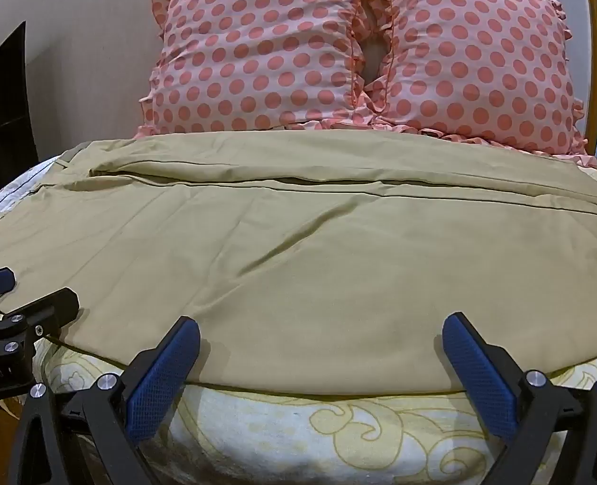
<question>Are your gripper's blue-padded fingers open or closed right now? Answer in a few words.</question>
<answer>They are open</answer>
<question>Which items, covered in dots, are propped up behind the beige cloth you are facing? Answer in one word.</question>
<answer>Pillows</answer>
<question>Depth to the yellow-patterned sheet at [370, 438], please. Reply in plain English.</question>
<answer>The range from the camera to the yellow-patterned sheet at [370, 438] is 3.0 inches.</answer>
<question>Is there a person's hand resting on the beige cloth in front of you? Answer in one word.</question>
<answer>No</answer>
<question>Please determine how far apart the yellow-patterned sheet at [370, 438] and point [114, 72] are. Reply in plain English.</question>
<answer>distance from the yellow-patterned sheet at [370, 438] to point [114, 72] is roughly 36.3 inches</answer>
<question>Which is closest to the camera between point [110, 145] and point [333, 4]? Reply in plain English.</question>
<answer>Comparing how far point [110, 145] and point [333, 4] are from the camera, the nearer is point [333, 4].</answer>
